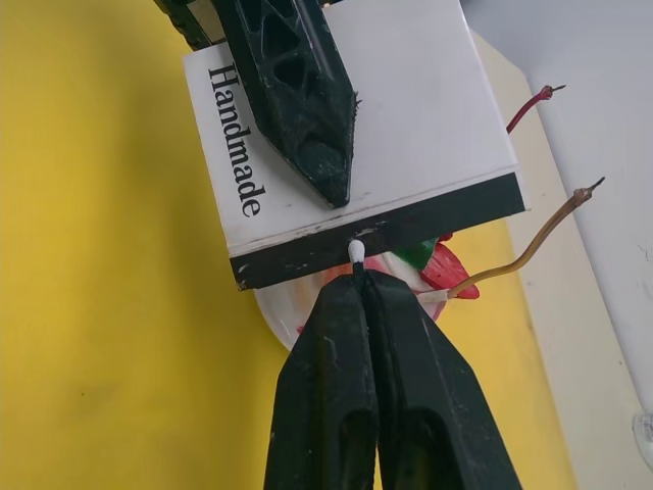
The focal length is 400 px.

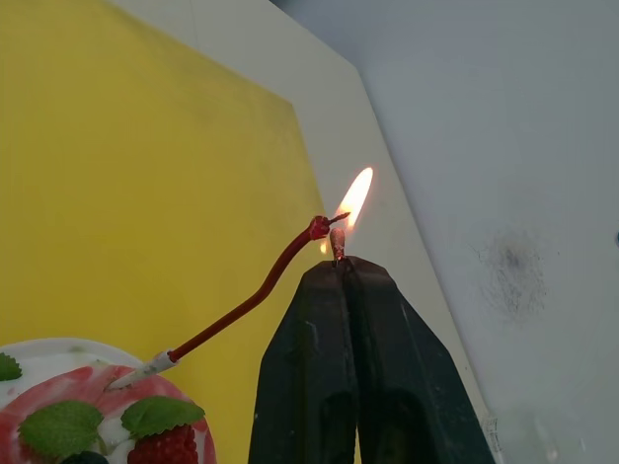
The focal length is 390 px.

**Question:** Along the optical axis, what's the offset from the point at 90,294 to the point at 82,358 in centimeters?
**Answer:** -4.0 centimeters.

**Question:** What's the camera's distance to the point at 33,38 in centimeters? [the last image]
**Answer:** 23.9 centimeters.

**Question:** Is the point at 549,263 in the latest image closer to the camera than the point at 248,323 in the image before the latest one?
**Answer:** No.

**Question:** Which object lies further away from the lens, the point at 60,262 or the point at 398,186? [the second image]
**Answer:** The point at 398,186.

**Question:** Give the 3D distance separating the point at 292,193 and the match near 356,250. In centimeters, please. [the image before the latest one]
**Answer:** 2.6 centimeters.

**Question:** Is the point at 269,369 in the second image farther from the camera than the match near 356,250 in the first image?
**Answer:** No.

